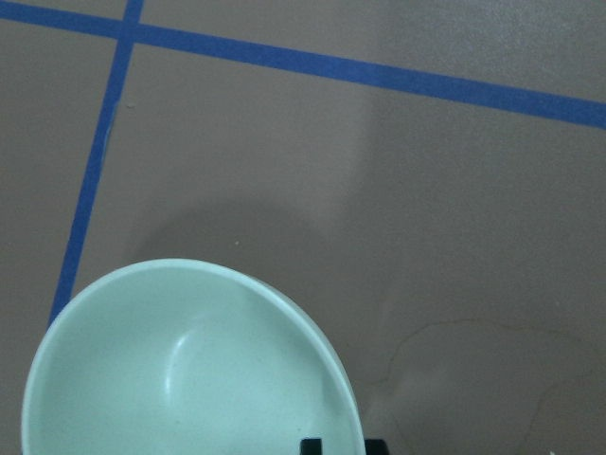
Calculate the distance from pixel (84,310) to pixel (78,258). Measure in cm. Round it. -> roughly 7 cm
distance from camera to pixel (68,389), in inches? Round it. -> roughly 7 in
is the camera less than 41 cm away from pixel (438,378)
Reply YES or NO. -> YES
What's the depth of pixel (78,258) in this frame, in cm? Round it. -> roughly 23 cm
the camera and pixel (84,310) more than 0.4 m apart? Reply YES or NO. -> NO
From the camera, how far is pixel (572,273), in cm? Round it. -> roughly 18 cm
